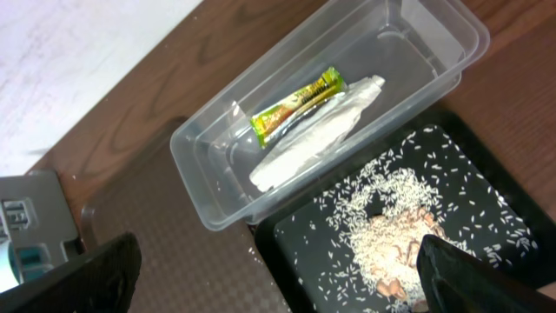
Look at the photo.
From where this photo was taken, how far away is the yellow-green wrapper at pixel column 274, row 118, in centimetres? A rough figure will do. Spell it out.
thirty-seven centimetres
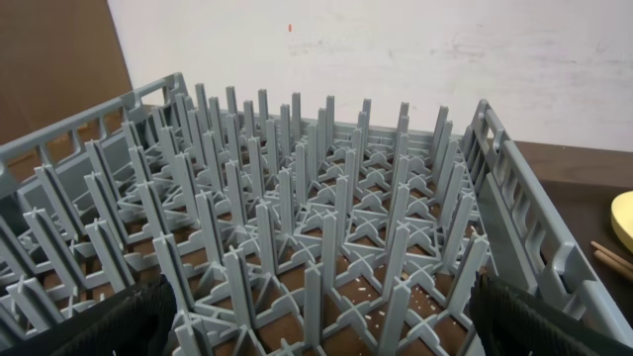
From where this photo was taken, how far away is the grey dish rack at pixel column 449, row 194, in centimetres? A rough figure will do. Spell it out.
thirty-three centimetres
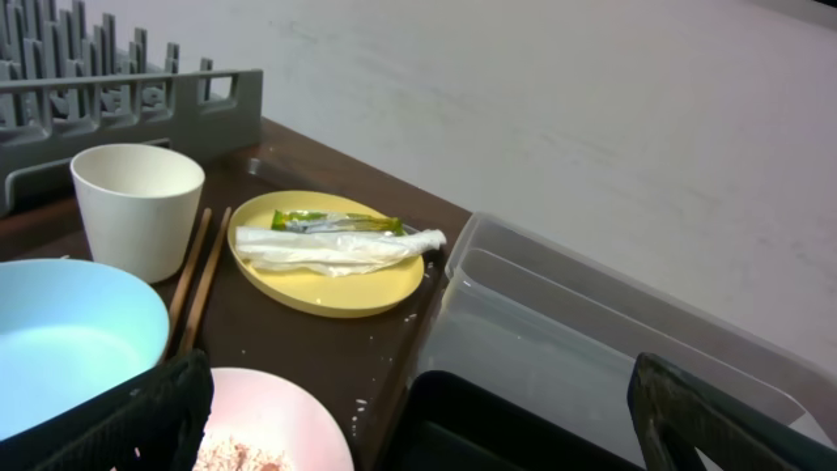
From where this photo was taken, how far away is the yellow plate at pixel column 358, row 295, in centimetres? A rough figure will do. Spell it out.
thirty-eight centimetres
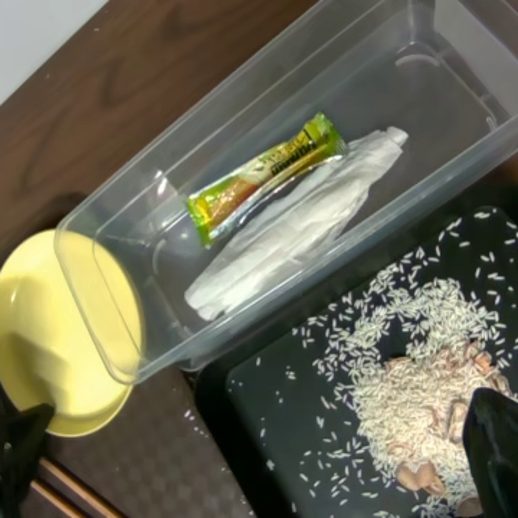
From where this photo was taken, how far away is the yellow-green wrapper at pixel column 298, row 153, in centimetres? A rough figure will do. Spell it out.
thirty-six centimetres
